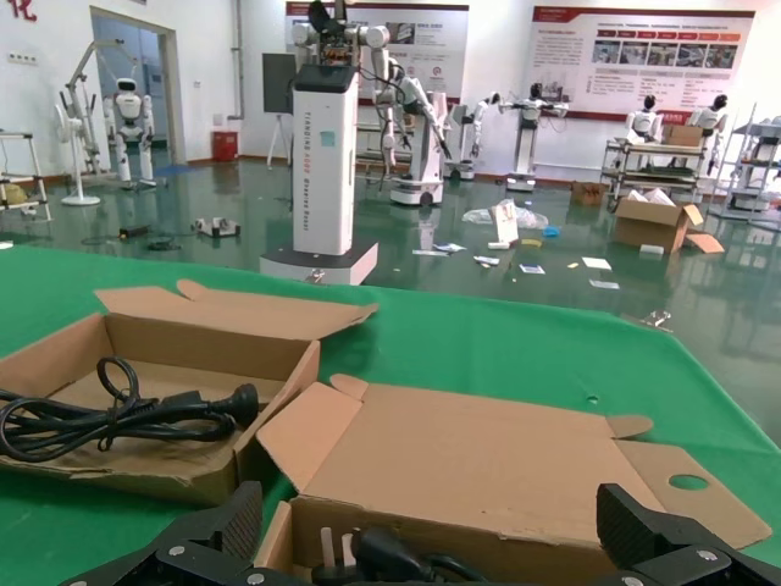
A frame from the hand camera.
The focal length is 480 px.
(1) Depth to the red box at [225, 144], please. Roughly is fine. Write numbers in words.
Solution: Seven hundred eleven centimetres.
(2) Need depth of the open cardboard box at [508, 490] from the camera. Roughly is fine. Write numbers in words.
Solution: Thirty-two centimetres.
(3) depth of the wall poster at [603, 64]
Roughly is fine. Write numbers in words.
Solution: Six hundred twenty-three centimetres.
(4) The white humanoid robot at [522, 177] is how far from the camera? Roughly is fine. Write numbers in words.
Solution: Six hundred seventy-nine centimetres.
